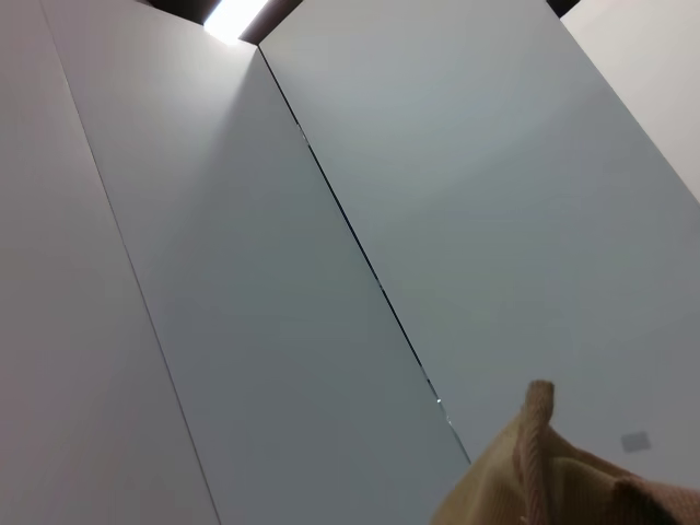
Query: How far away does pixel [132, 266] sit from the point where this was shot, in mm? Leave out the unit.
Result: 675
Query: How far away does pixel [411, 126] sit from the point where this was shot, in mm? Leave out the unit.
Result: 1002
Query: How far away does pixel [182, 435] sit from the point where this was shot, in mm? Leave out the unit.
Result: 588
